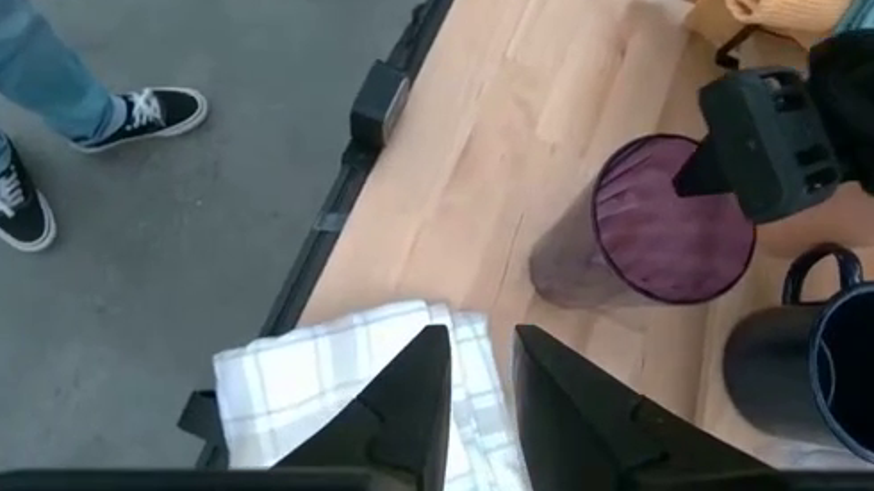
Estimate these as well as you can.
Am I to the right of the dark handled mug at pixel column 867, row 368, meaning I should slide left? Nope.
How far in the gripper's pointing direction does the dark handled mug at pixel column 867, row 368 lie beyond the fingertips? 235 mm.
